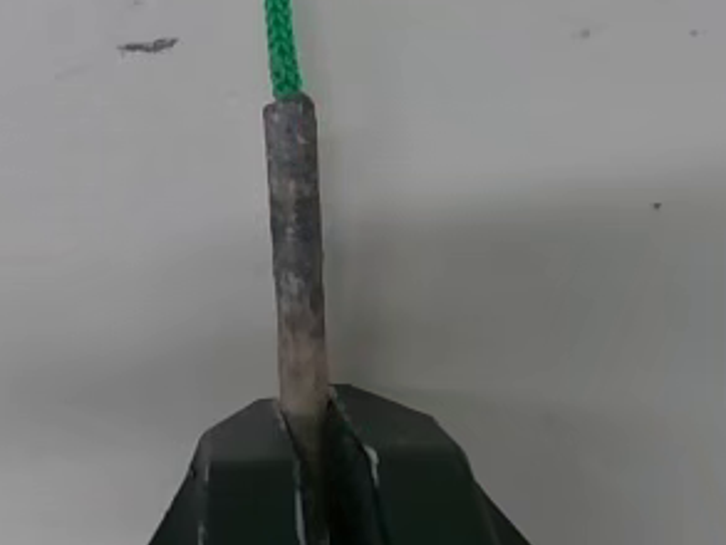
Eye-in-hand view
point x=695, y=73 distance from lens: 10 centimetres
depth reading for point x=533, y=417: 10 centimetres
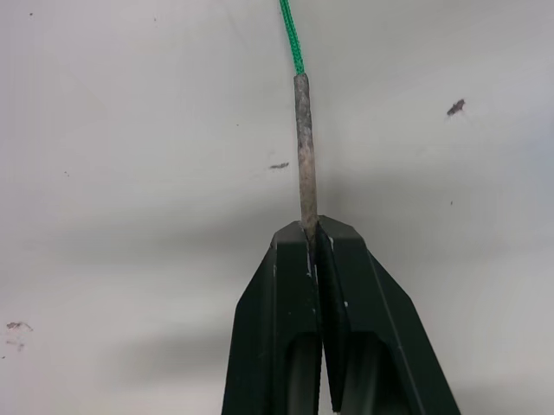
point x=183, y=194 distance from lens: 10 centimetres
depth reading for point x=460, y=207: 10 centimetres
